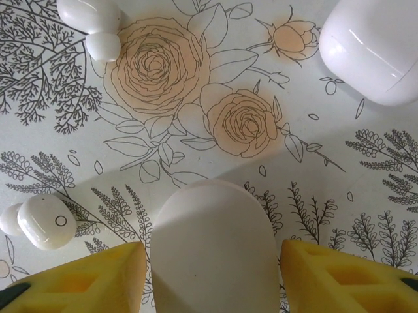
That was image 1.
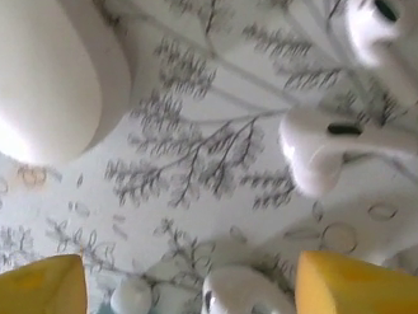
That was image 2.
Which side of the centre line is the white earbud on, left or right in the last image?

Right.

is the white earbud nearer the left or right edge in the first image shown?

Left.

